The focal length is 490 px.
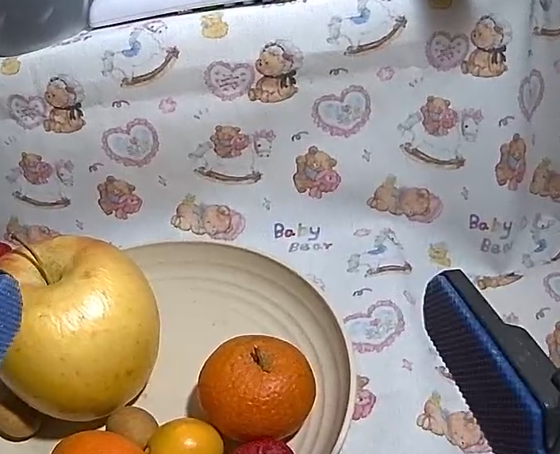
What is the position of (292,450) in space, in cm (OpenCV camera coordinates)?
(0.7, 9.1, 18.2)

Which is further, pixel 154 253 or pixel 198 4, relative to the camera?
pixel 154 253

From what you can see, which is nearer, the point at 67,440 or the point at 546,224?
the point at 67,440

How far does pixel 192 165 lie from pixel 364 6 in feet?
0.471

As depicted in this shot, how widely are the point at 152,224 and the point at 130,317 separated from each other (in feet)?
0.446

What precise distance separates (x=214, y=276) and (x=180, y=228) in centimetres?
6.3

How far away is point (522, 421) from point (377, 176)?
0.804ft

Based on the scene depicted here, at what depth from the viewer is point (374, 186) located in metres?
0.309

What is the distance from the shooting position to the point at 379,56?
264mm

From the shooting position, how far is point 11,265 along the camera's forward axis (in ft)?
0.655

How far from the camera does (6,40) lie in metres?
0.256

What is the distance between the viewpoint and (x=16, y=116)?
274mm

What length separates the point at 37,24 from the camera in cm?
25.3

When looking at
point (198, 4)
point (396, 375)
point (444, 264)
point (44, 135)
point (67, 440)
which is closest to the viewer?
point (67, 440)

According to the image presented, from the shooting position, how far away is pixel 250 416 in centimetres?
18.4

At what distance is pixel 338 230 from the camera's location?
0.319 metres

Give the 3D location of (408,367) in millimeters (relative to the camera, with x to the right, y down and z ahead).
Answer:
(62, 69, 223)

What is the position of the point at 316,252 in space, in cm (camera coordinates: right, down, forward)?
(2.3, 1.6, 30.7)

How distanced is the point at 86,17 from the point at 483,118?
0.258 metres

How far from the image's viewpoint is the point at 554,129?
283 mm

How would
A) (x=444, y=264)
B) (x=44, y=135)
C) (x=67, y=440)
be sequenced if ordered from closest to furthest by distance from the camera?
(x=67, y=440) < (x=44, y=135) < (x=444, y=264)

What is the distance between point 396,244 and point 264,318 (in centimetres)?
10.2

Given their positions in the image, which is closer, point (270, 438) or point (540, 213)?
point (270, 438)
